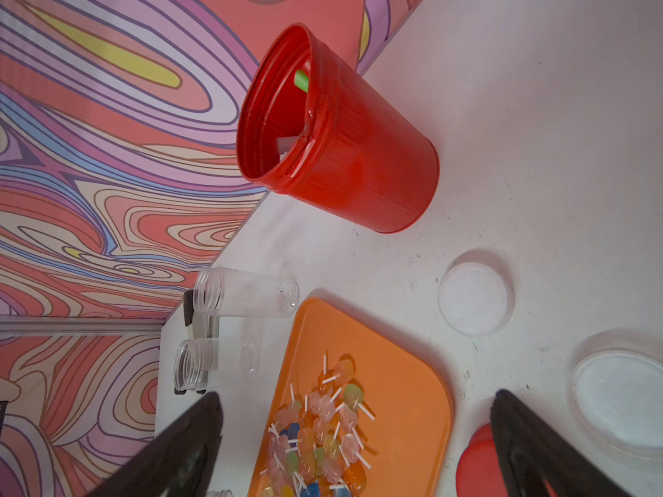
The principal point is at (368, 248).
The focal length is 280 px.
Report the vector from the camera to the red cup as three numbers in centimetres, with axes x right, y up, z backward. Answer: (0.1, 5.9, -21.0)
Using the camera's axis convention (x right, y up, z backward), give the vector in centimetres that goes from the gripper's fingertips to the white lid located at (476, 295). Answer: (9.1, 1.6, -12.2)
